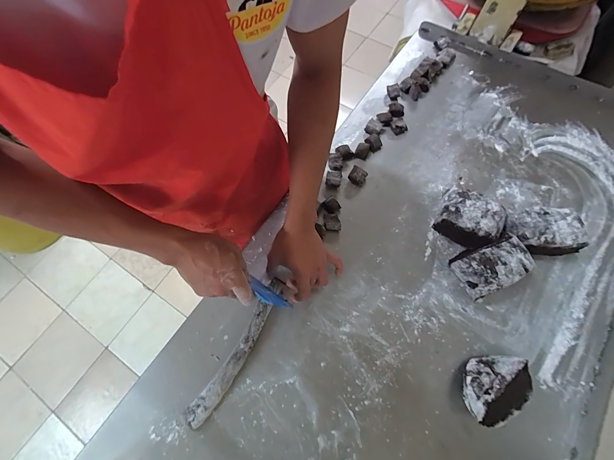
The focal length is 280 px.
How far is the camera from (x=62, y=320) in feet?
4.235

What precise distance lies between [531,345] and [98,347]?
1.545m

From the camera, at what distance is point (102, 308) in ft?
4.220

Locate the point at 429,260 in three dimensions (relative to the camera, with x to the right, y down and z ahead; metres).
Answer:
(0.230, 0.058, 0.524)

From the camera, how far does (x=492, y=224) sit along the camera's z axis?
1.606 feet

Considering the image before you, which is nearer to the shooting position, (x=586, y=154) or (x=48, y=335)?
(x=586, y=154)

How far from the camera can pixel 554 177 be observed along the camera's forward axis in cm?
58.3

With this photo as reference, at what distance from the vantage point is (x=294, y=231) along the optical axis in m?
0.438

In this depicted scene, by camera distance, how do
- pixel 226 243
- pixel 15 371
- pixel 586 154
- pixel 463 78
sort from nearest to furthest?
pixel 226 243, pixel 586 154, pixel 463 78, pixel 15 371

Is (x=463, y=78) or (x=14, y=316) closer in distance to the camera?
(x=463, y=78)

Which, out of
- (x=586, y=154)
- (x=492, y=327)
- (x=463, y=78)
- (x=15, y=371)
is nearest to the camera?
(x=492, y=327)

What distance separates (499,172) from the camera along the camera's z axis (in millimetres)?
586

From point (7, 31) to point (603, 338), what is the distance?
0.793 m

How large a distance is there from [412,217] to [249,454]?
485 mm

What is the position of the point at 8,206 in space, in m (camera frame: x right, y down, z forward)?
(-0.308, -0.025, 0.289)

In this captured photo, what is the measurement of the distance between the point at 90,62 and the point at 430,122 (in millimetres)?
644

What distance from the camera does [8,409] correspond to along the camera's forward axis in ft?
3.803

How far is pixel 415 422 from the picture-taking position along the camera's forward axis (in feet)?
1.410

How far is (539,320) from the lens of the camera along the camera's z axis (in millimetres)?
479

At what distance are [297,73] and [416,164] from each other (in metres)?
0.334

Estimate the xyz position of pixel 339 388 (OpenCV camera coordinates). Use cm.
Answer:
(5.3, 25.4, 44.8)

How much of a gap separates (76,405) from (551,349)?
64.38 inches

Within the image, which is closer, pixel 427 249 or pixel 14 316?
pixel 427 249
